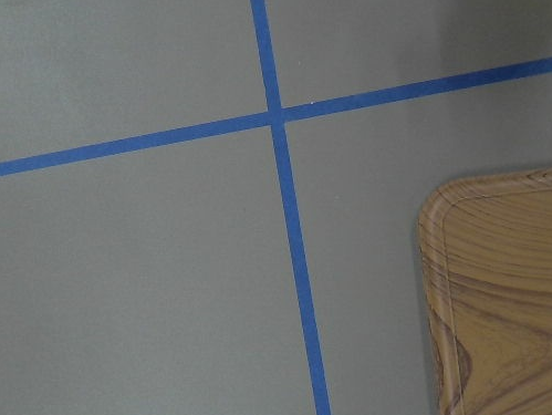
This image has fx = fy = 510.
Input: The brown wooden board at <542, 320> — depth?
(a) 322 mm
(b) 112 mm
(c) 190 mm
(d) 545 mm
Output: a
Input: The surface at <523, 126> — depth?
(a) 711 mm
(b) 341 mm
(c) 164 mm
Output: b
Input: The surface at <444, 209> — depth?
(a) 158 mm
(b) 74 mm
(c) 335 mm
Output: c
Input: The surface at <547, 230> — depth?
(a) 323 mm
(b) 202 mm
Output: a
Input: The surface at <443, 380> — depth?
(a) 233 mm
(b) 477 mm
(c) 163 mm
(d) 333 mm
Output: d
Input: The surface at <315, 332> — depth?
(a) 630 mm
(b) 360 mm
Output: b
